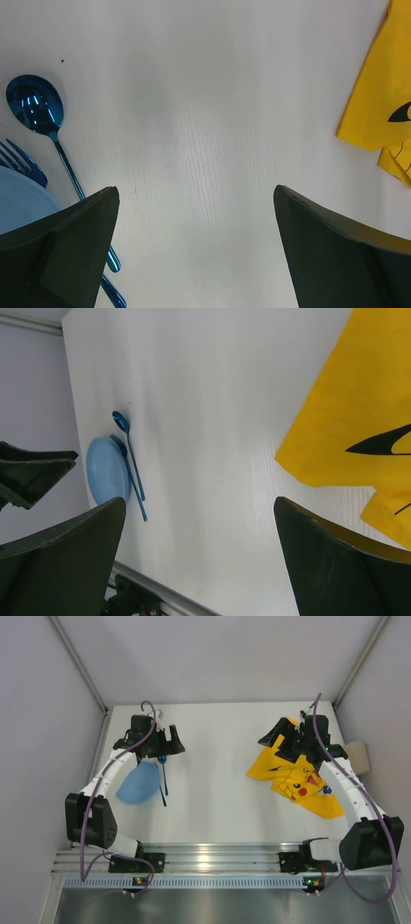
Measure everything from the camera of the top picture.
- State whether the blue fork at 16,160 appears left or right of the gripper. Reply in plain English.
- To bring the tool in line with the blue fork at 16,160, nudge it left.
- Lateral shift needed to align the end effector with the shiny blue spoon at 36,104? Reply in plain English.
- The left-right offset of the shiny blue spoon at 36,104 with respect to the end effector is 13cm to the left.
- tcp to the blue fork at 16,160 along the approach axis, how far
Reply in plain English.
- Measured along the approach axis, the fingertips are short of the blue fork at 16,160 by 7cm.
